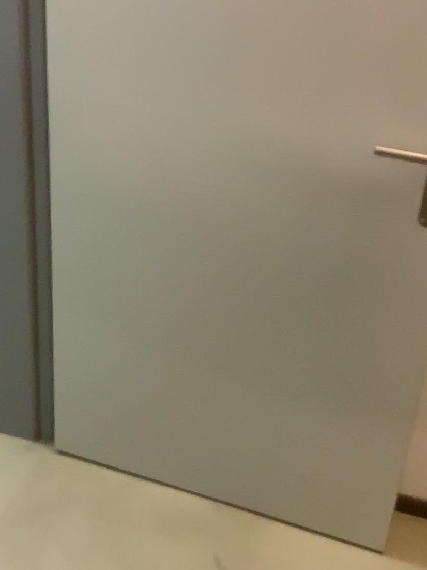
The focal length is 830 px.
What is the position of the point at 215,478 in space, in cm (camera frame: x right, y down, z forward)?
(1, 50, 215)

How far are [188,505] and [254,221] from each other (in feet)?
2.63

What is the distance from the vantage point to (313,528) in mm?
2096

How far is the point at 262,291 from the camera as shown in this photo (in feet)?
6.17

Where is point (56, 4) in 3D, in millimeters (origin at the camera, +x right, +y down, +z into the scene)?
(-337, -602, 1792)

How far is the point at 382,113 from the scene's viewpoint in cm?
163

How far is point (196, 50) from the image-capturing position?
170 centimetres

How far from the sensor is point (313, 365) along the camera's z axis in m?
1.91

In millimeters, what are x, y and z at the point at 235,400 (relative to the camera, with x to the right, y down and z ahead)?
(53, 282, 2031)

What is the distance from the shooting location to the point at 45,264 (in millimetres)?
2103

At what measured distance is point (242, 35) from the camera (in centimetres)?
166

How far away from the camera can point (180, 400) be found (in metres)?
2.09

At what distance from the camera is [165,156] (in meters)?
1.83

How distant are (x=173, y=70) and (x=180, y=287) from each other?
50 cm

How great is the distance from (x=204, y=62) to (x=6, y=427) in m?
1.22
